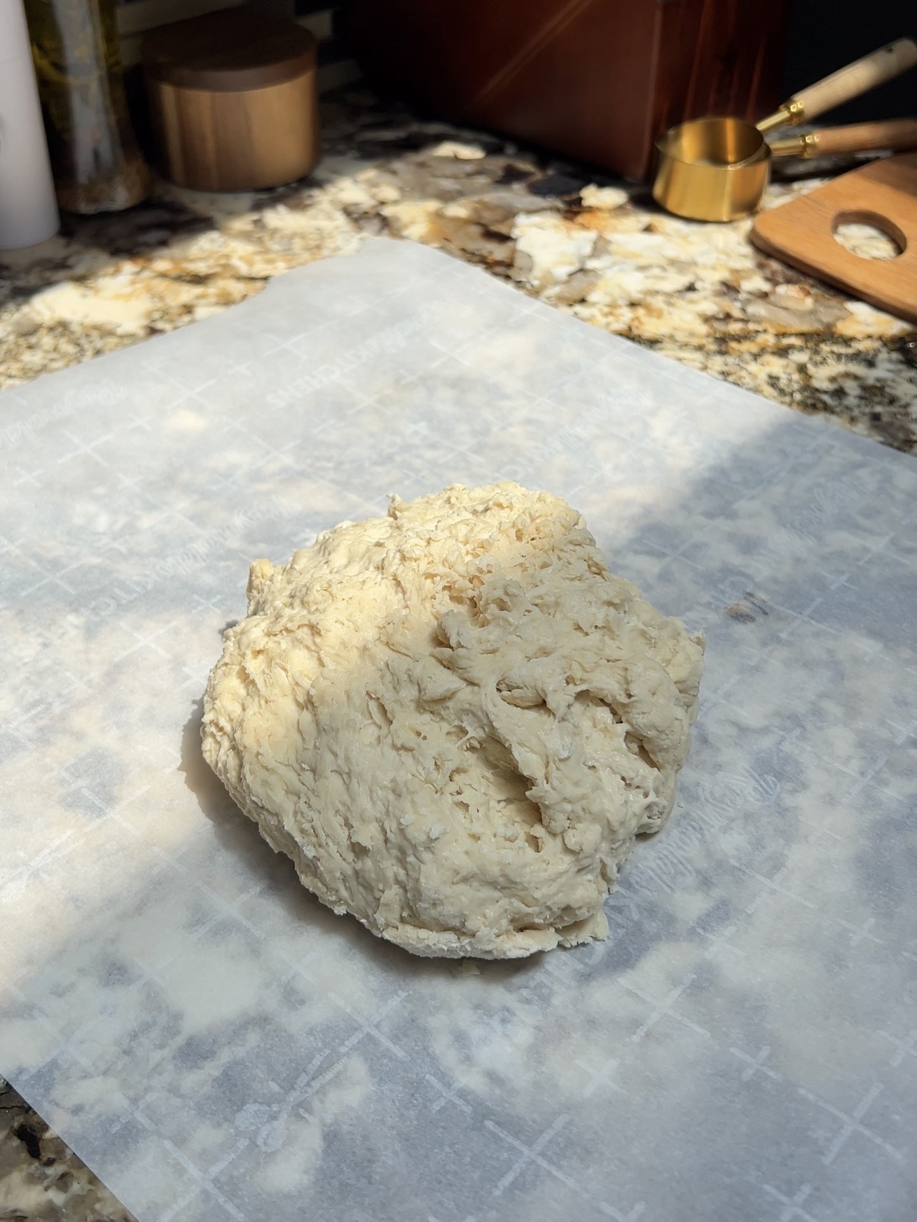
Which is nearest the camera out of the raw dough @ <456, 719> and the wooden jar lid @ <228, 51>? The raw dough.
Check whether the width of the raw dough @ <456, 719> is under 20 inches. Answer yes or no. Yes.
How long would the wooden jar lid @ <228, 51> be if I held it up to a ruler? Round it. 4 inches.
